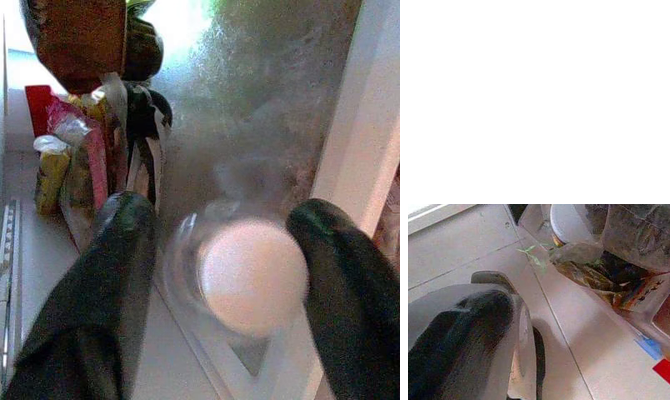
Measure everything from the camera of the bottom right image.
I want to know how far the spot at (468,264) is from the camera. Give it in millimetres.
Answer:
598 mm
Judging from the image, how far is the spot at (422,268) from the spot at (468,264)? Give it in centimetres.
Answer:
9 cm
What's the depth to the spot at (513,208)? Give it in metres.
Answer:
0.55 m
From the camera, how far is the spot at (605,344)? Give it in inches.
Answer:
23 in
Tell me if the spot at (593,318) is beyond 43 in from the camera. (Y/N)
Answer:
N
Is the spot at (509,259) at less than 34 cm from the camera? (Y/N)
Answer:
N
